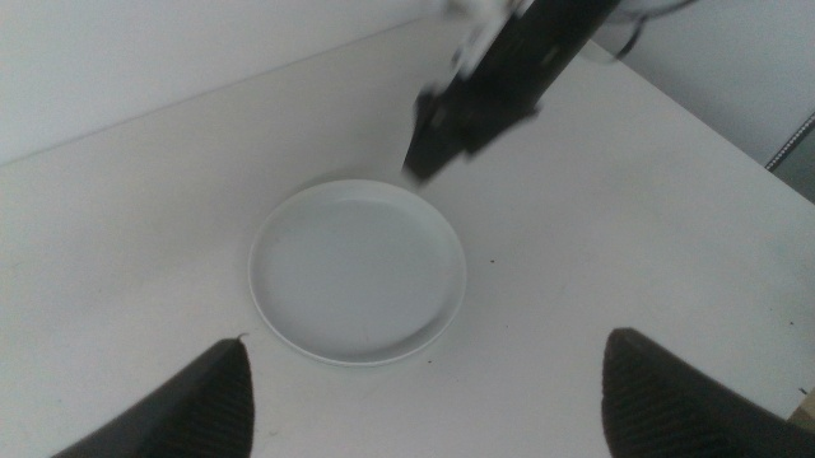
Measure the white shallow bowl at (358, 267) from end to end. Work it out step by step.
Real size ≈ 19.6 cm
Opposite edges: (250, 272), (465, 272)
Size in pixels = 465 - 250 = 215 px
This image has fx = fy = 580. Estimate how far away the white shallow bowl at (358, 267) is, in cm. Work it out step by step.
Depth = focal length × real size / size in pixels = 580 × 19.6 / 215 = 52.9 cm
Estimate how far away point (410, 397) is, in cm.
47.1
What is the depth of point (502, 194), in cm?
62.8
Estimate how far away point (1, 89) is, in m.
0.511
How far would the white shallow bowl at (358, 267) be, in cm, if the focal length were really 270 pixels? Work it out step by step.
Depth = focal length × real size / size in pixels = 270 × 19.6 / 215 = 24.6 cm
